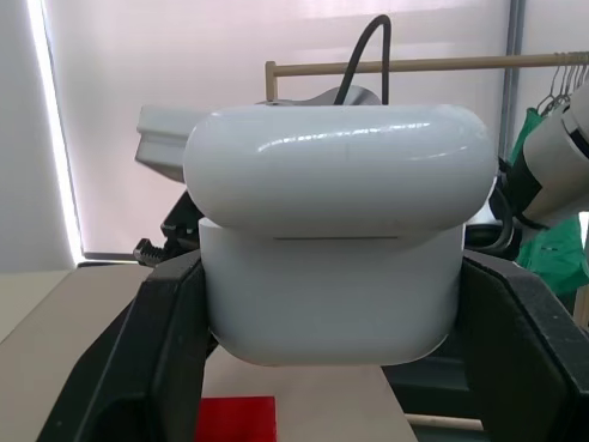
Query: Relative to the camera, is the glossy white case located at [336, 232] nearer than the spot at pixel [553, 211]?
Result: Yep
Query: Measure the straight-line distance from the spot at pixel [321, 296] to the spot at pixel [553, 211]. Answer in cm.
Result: 30 cm
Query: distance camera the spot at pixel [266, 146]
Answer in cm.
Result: 7 cm
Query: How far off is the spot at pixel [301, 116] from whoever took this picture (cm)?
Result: 7 cm
